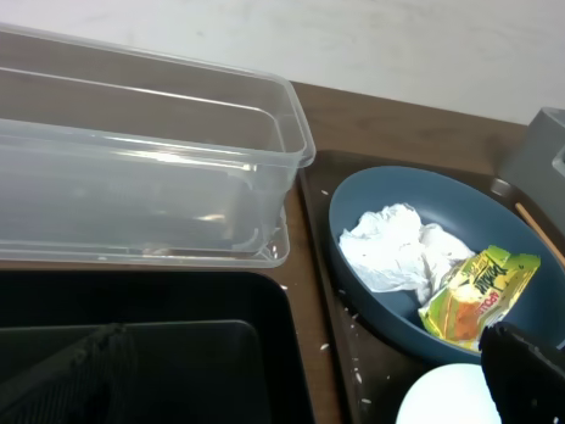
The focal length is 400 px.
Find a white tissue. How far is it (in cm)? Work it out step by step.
Location: (402, 254)
Edges: (366, 213), (438, 288)
Size in the image = sqrt((438 - 366)**2 + (288 - 213)**2) = 104 px
Actual size ~ 8.8 cm
Depth = focal length * actual size / size in the image = 400 * 8.8 / 104 = 33.8 cm
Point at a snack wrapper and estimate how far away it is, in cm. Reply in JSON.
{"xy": [486, 283], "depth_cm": 32.5}
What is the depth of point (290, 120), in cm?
30.9
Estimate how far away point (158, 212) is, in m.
0.267
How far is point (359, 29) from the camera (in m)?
0.577
